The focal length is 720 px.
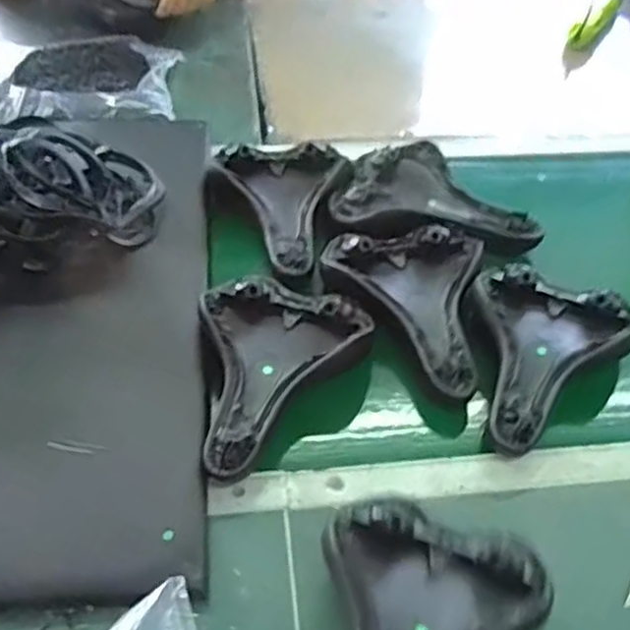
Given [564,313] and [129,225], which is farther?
[129,225]

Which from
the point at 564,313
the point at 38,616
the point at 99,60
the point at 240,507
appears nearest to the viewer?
the point at 38,616

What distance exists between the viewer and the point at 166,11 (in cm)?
123.4

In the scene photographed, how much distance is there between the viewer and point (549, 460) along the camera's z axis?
66.6 centimetres

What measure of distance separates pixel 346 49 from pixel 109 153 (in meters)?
0.654

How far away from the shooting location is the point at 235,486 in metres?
0.638

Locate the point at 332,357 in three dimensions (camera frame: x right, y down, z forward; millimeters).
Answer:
(19, 45, 704)

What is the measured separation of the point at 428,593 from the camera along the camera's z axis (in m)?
0.526

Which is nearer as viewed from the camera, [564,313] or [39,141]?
[564,313]

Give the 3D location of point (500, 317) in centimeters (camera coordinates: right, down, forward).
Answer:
(19.0, 0.7, 73.3)

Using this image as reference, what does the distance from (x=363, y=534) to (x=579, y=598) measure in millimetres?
188

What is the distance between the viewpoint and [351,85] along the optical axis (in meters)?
1.424

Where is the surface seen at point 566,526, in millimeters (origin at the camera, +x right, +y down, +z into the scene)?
(224, 188, 607)

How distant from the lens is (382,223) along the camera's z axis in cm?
87.3

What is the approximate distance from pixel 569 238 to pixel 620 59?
1.407 feet

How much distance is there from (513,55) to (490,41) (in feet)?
0.162

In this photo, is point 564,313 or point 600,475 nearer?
point 600,475

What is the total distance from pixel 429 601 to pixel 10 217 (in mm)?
573

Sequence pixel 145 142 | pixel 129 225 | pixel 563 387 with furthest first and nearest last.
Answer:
pixel 145 142, pixel 129 225, pixel 563 387

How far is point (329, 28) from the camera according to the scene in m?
1.434

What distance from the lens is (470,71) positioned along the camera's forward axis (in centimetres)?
138.0

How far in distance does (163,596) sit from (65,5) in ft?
3.665

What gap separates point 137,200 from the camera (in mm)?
884
